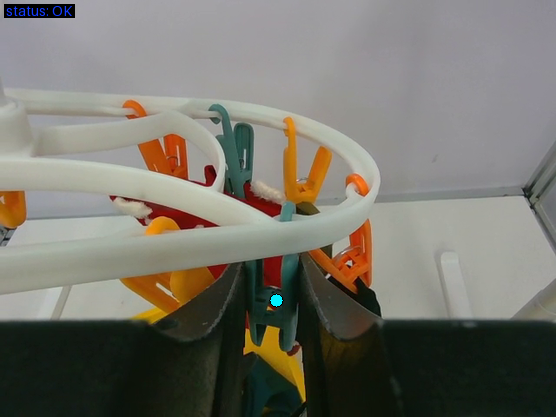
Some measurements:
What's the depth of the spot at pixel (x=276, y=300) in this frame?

13.6 centimetres

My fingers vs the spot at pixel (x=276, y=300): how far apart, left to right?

0.2 centimetres to the right

